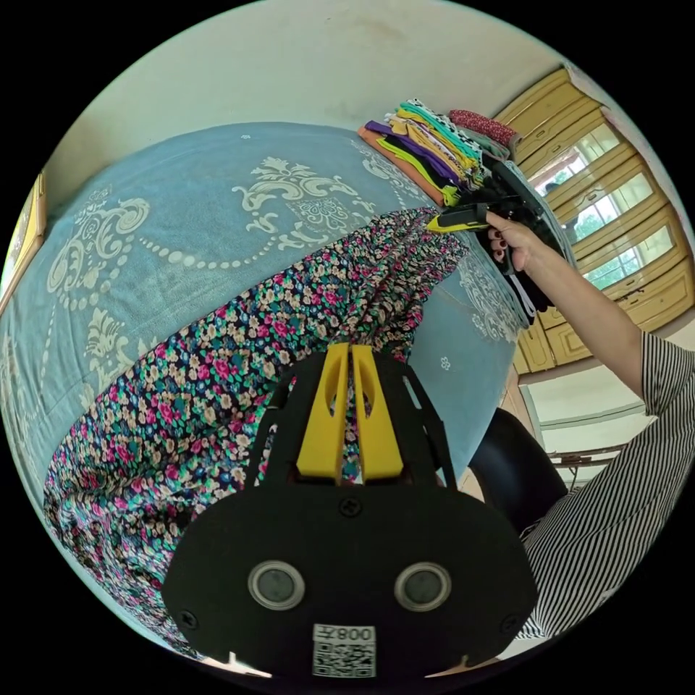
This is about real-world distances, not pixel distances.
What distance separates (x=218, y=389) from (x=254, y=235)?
0.224 meters

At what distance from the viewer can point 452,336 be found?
0.364 metres

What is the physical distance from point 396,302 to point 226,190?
1.177 ft

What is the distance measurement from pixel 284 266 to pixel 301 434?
25.7cm

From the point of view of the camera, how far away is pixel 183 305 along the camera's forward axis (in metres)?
0.193

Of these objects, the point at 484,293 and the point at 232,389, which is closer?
the point at 232,389

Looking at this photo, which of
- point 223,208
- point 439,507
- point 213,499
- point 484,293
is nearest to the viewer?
point 439,507

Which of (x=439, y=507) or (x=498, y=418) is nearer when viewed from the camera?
(x=439, y=507)

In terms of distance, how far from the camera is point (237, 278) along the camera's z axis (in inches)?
9.12

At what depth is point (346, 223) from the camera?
340 millimetres

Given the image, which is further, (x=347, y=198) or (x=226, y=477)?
(x=347, y=198)

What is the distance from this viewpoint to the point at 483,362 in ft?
1.284

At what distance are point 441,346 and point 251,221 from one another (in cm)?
38.1

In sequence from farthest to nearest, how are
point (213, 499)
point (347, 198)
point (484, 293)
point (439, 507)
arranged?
point (484, 293) > point (347, 198) > point (213, 499) > point (439, 507)

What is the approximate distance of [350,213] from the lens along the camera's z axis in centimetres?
35.2

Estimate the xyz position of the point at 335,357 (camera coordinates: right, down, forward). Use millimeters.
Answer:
(-9, 2, 110)

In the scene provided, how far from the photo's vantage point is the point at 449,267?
0.412 meters

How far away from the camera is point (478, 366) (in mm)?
380

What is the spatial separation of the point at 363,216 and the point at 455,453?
482mm

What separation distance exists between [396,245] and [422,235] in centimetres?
10.7

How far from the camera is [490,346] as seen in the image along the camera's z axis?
421mm

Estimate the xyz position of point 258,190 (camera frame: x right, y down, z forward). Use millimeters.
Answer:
(-169, -291, 274)

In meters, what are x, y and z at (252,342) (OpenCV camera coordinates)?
(-0.114, -0.012, 0.218)
